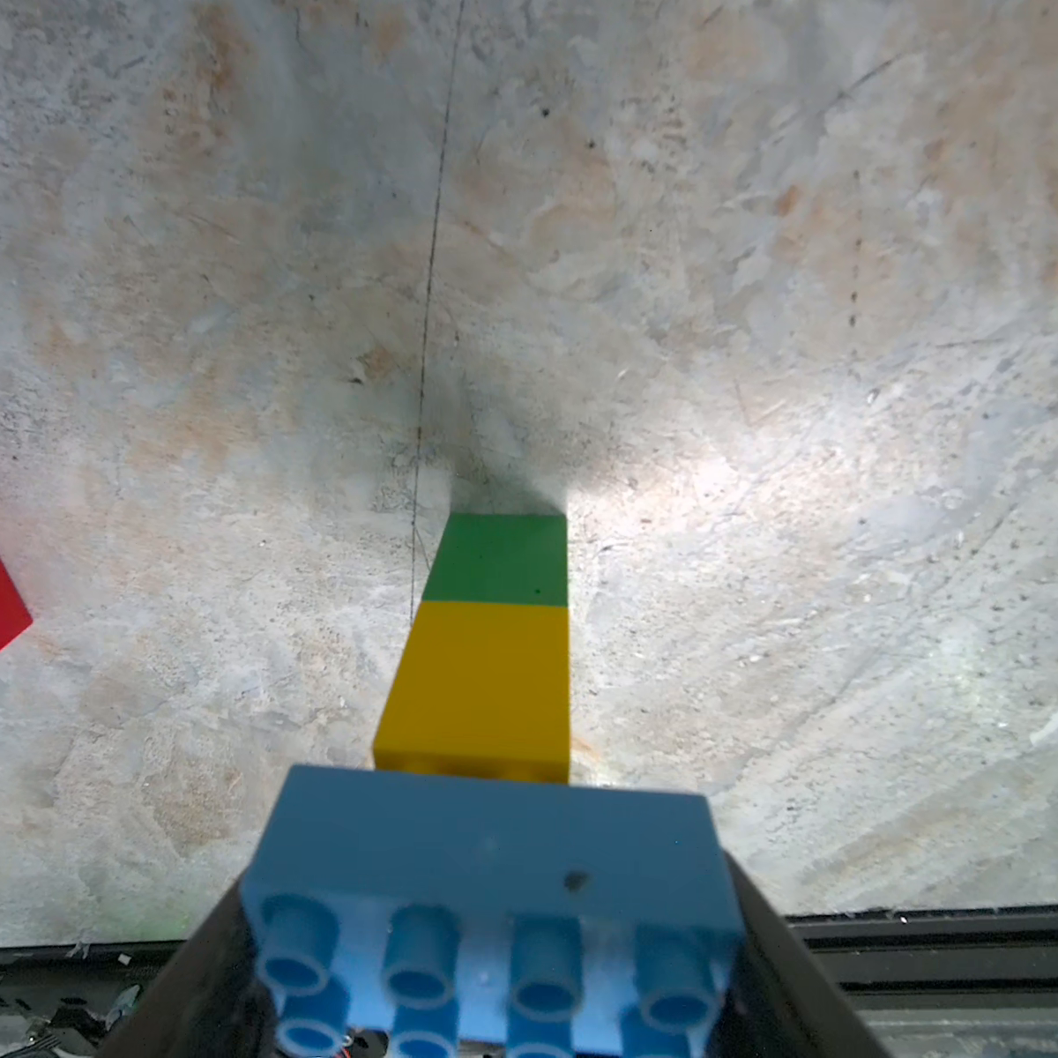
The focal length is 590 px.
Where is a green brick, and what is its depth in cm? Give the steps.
Pixel: (502, 560)
Edges: (434, 559), (567, 561)
Span in pixels = √((567 − 434)² + (561 − 559)²) = 133 px
Real span ≈ 3.0 cm
Distance = focal length × real span ÷ span in pixels = 590 × 3.0 ÷ 133 = 13.3 cm
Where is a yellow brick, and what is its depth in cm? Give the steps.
Pixel: (478, 703)
Edges: (393, 684), (568, 695)
Span in pixels = √((568 − 393)² + (695 − 684)²) = 175 px
Real span ≈ 3.0 cm
Distance = focal length × real span ÷ span in pixels = 590 × 3.0 ÷ 175 = 10.1 cm
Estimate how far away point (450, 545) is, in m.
0.142
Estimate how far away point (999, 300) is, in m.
0.121
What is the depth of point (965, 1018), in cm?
23.0
